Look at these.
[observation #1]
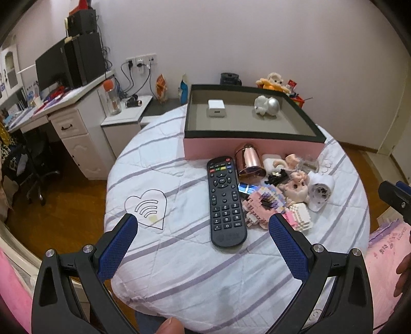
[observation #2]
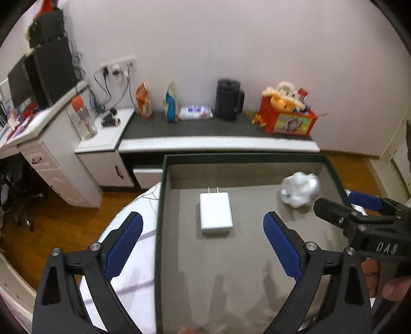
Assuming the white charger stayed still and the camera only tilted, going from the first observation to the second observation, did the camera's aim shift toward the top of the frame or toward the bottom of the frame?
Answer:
toward the top of the frame
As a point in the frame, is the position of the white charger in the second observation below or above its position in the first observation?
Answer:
below
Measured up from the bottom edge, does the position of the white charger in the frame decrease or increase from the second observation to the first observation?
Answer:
increase
